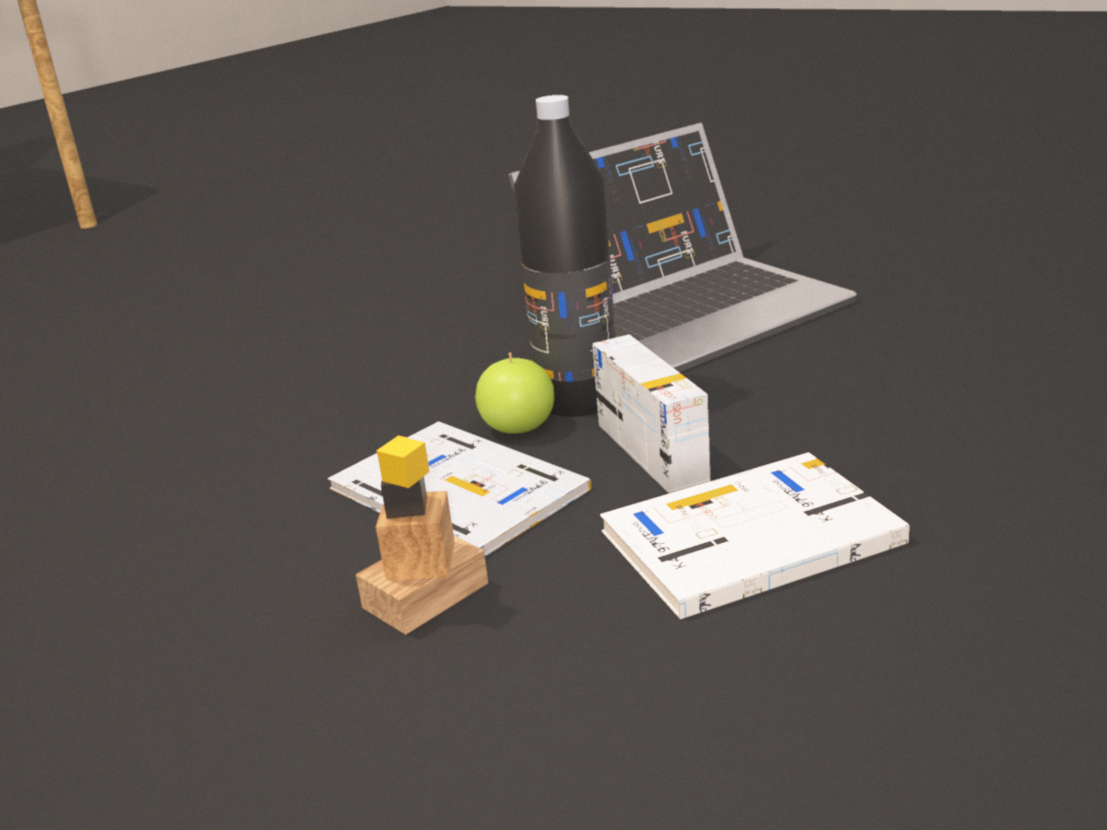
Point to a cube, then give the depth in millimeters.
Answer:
[418, 541], 865 millimeters

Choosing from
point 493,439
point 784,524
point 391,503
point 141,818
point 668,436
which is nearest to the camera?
point 141,818

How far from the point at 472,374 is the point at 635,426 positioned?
0.29 meters

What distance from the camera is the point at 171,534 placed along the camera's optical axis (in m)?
1.04

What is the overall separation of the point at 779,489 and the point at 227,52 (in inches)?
129.03

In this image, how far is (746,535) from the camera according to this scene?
3.028 ft

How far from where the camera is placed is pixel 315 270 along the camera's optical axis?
1678 millimetres

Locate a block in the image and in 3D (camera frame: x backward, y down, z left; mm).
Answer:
(403, 461), at (-840, 34, 109)

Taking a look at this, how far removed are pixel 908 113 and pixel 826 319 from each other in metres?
1.05

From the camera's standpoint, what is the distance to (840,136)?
2110 millimetres

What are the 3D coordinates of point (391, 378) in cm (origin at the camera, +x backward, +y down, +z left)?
(-130.6, -4.1, 18.3)

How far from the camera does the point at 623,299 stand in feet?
4.70

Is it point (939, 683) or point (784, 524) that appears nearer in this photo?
point (939, 683)

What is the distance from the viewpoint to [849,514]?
3.076 ft

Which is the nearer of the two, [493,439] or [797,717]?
[797,717]

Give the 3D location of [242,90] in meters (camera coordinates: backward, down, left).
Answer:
(-3.124, -0.877, 0.842)

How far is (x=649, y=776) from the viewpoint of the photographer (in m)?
0.72

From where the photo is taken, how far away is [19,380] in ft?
4.59

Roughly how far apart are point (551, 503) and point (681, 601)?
191mm
